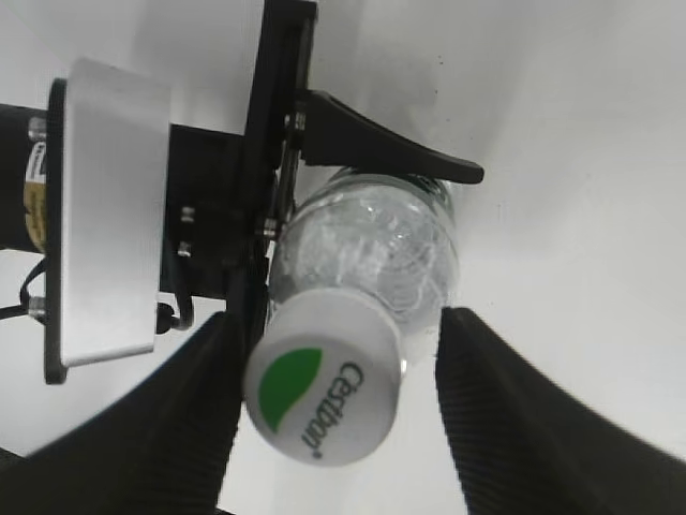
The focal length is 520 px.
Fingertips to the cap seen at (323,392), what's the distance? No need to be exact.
0.03 meters
